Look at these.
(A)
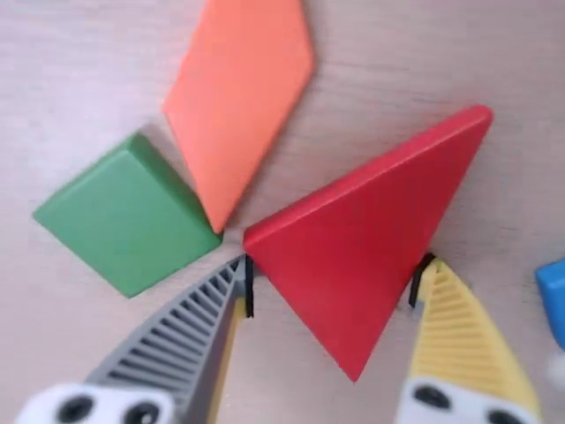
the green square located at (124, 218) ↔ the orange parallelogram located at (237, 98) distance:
42 mm
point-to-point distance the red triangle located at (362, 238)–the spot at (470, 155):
34 mm
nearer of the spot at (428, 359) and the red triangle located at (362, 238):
the spot at (428, 359)
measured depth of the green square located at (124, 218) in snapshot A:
103 mm
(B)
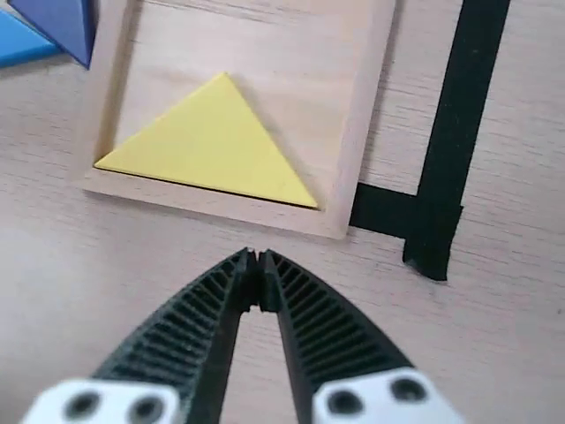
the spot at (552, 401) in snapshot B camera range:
169 mm
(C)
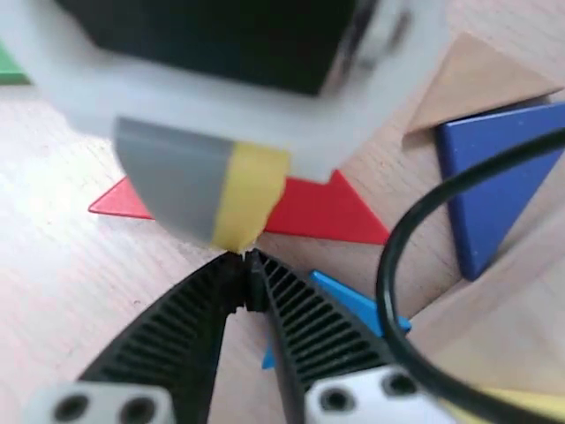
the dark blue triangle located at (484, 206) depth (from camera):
125 mm
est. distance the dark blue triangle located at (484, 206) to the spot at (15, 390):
167 mm
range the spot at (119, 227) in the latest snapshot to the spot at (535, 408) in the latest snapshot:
146 mm
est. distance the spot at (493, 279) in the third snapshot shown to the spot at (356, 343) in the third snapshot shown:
61 mm
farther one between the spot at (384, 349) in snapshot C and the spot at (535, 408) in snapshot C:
the spot at (535, 408) in snapshot C
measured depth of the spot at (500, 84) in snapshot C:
125 mm
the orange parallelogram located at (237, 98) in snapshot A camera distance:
93 mm
